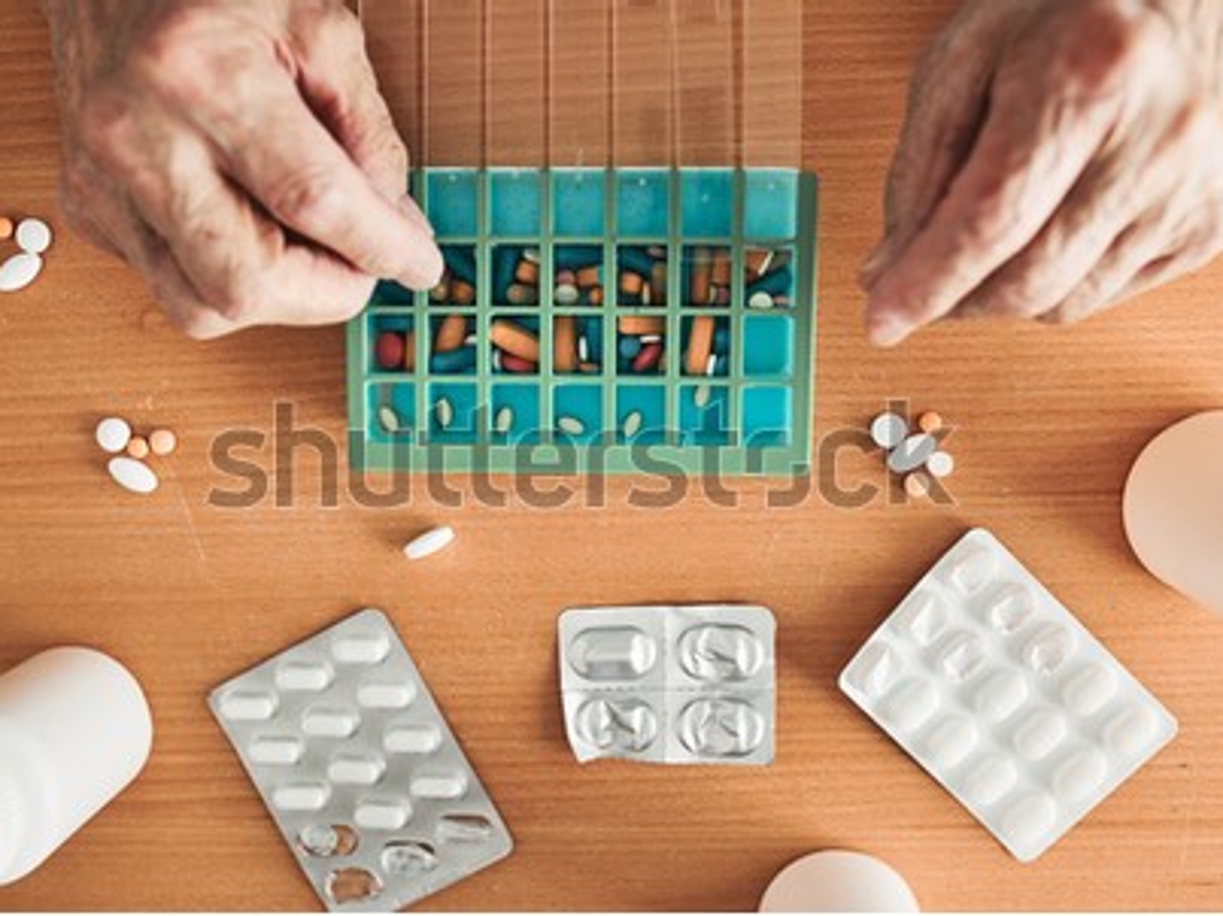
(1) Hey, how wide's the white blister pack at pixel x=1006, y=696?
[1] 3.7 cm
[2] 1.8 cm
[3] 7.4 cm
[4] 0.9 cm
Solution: 3
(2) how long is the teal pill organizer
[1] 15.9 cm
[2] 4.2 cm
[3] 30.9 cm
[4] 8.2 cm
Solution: 1
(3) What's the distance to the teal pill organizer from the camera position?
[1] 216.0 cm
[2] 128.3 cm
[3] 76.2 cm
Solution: 3
